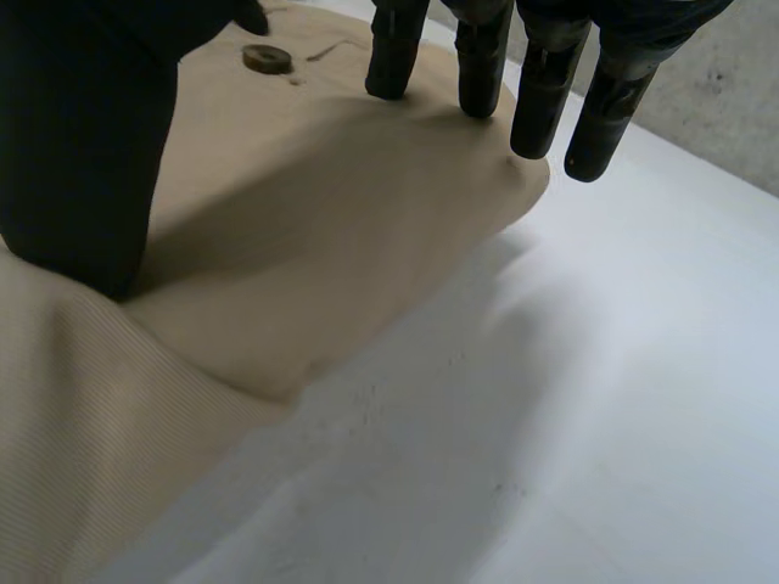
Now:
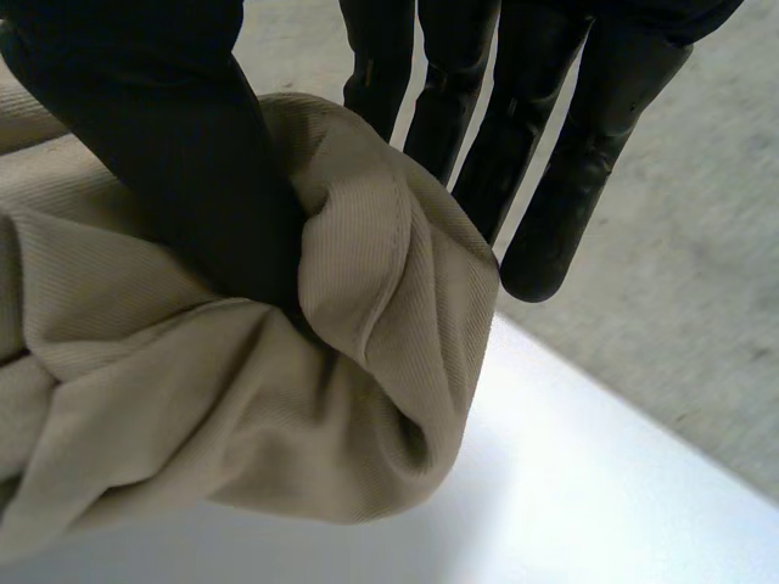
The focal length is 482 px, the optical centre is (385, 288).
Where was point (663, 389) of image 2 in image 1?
out of view
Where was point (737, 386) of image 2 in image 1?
out of view
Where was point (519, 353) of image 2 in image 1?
[688, 168]
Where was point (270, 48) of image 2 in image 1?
out of view
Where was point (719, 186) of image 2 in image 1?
out of view
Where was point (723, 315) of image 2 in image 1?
out of view
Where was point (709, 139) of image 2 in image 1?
out of view
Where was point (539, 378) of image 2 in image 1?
[710, 187]
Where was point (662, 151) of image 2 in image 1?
out of view
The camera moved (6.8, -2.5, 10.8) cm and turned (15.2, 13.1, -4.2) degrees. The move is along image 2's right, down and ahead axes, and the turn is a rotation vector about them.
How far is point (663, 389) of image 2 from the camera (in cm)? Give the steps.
In image 1: out of view, so can't triangulate
Estimated depth ≈ 45.9 cm
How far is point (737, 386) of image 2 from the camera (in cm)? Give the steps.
In image 1: out of view, so can't triangulate
Estimated depth ≈ 43.0 cm
